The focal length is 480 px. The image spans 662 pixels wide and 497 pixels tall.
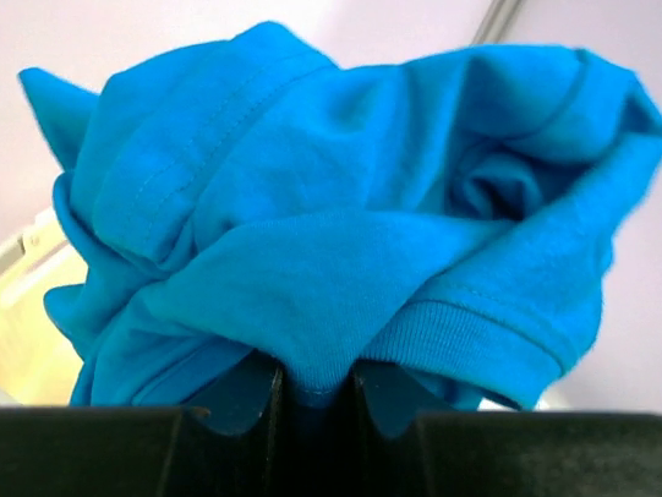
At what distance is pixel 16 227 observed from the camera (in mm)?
555

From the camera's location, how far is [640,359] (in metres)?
0.660

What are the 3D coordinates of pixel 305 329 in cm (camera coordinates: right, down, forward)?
(-0.5, 1.6, 9.3)

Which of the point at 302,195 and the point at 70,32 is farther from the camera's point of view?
the point at 70,32

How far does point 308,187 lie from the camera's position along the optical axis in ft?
0.354

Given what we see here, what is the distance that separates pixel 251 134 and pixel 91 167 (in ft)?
0.147

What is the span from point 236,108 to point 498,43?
2.359ft

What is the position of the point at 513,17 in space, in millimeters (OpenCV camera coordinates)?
(264, -334, 697)

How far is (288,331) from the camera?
0.093 metres

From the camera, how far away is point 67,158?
5.18 inches

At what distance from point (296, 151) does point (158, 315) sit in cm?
4.8

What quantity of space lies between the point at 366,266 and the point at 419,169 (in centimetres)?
2.6

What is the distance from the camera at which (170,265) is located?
11.1cm

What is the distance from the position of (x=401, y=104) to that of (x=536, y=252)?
45 mm

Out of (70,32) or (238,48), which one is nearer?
(238,48)

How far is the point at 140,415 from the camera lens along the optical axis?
34 mm

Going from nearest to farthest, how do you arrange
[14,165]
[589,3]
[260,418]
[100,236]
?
1. [260,418]
2. [100,236]
3. [14,165]
4. [589,3]

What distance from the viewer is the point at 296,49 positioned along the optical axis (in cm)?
12.8

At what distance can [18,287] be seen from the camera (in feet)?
1.502

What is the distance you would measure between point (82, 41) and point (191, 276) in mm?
435

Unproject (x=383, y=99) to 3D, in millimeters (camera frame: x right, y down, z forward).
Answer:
(12, -34, 112)

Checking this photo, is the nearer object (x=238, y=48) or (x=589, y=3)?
(x=238, y=48)

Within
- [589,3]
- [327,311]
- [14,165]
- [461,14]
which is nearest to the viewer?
[327,311]
